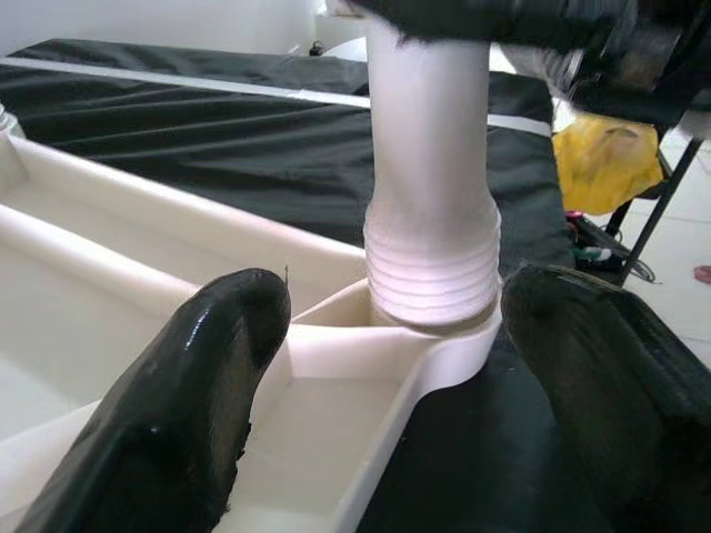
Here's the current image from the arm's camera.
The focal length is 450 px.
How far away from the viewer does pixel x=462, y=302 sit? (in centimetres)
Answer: About 17.8 cm from the camera.
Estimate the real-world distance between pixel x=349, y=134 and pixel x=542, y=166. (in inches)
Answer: About 6.5 in, straight-line.
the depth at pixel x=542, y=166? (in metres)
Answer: Estimated at 0.371 m.
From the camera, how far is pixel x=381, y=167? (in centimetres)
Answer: Pixel x=381, y=167 sits about 16.4 cm away.
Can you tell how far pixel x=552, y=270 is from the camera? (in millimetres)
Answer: Close to 92 mm.
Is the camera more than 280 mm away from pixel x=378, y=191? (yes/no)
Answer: no
